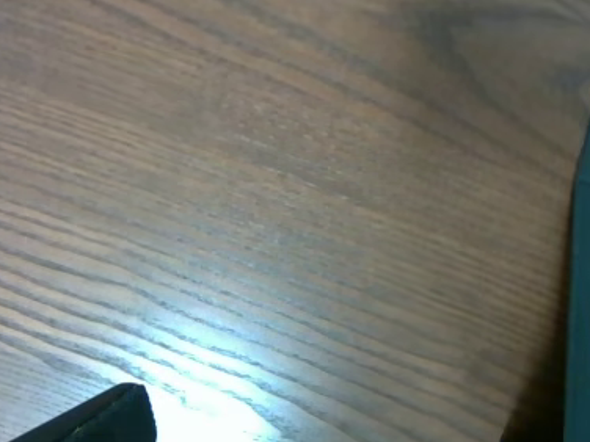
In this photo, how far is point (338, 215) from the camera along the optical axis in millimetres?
293

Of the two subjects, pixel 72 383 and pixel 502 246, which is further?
pixel 72 383

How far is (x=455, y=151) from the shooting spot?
287 millimetres

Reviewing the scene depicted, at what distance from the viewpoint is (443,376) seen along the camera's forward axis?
289 mm

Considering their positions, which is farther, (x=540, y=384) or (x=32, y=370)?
(x=32, y=370)

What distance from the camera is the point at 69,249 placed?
0.305m

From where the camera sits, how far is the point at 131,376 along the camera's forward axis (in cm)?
30.3

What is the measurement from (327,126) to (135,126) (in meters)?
0.105

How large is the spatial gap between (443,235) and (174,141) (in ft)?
0.527

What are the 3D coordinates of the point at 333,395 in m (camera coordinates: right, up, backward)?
(0.023, -0.102, -0.294)

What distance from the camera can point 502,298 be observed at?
285 mm

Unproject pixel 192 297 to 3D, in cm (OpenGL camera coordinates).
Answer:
(-5.6, -4.3, -30.0)

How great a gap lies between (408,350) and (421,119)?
13.4cm

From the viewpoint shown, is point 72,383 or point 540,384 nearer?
point 540,384

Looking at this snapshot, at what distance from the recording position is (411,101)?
0.946ft

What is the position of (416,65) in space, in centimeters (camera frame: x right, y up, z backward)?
(7.0, 9.0, -28.8)

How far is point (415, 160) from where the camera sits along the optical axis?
28.9 centimetres

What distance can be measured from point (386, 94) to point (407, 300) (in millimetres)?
119

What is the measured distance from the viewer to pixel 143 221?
11.86 inches

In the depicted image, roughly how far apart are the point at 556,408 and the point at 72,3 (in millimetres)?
361

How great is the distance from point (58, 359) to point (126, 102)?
14.8cm
